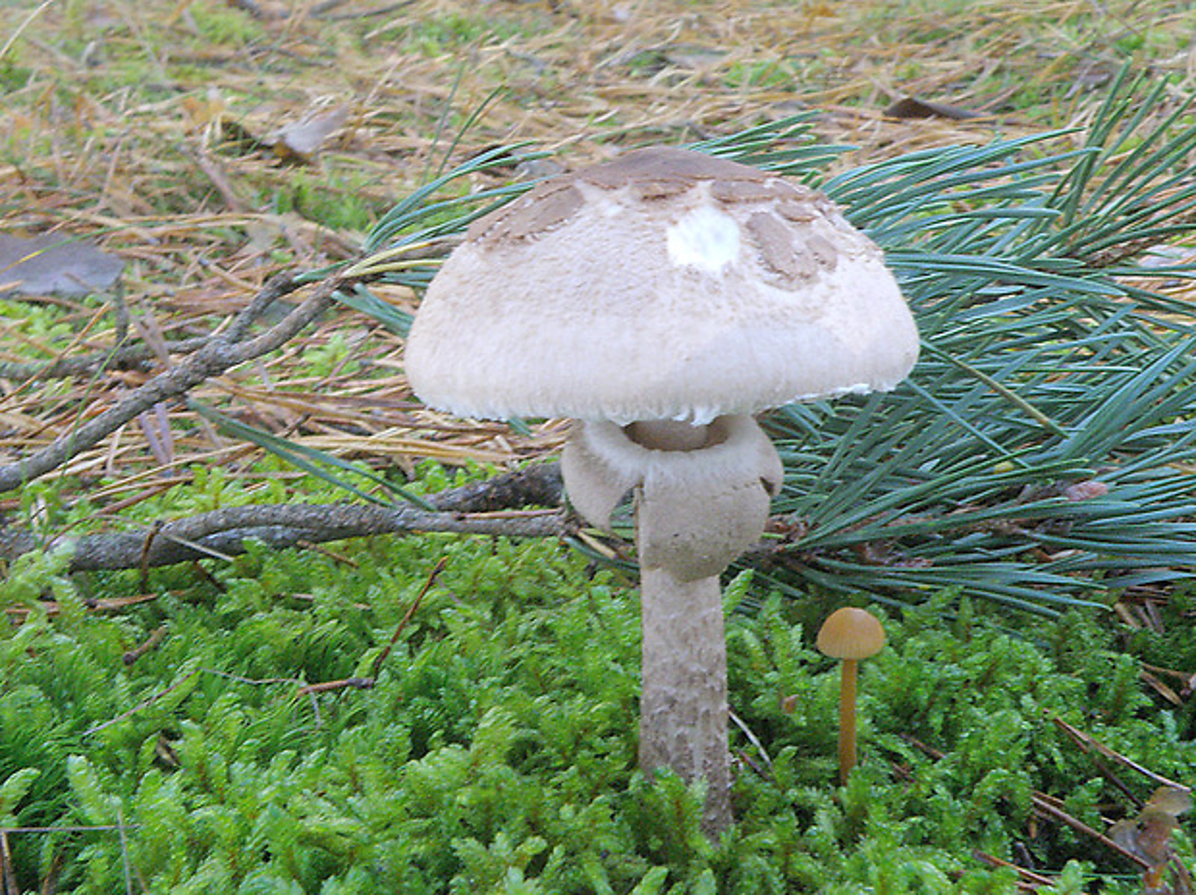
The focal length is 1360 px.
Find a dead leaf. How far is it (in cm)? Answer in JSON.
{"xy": [928, 110], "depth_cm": 63.8}
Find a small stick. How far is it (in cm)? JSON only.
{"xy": [384, 652], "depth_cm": 34.9}
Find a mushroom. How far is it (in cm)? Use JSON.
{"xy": [666, 380], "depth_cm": 23.0}
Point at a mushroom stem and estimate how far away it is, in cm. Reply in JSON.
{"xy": [681, 571], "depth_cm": 26.7}
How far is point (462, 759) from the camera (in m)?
0.296
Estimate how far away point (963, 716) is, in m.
0.324
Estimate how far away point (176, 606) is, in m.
0.360
